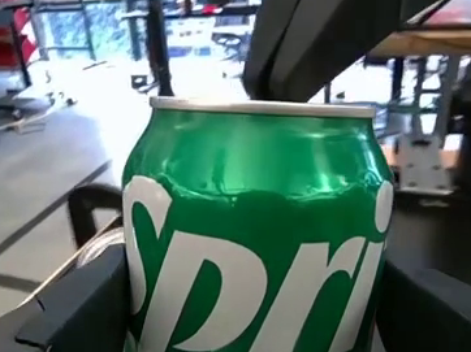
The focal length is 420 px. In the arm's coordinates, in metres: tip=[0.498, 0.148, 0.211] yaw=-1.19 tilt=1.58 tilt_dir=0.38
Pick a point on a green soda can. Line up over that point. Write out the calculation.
Green soda can: pixel (255, 256)
Spot straight below the gripper: (252, 268)
Gap right in the image: about -0.002 m
Gap up in the image: about -0.028 m (measured in the arm's xy plane; from this camera angle, the point appears above the landing spot)
Image right, in the arm's axes = (cos(yaw), sin(yaw)) = (cos(-1.19), sin(-1.19)) = (0.372, -0.928)
Image up, in the arm's axes = (-sin(yaw), cos(yaw)) = (0.928, 0.372)
Move = gap right * image right + gap up * image up = -0.002 * (0.372, -0.928) + (-0.028) * (0.928, 0.372) = (-0.027, -0.009) m
Target = tip + move = (0.498, 0.148) + (-0.027, -0.009) = (0.471, 0.139) m
Length of the move = sqrt((-0.027)^2 + (-0.009)^2) = 0.028 m
Lined up already (within 0.02 m)? 0.028 >= 0.02, so no
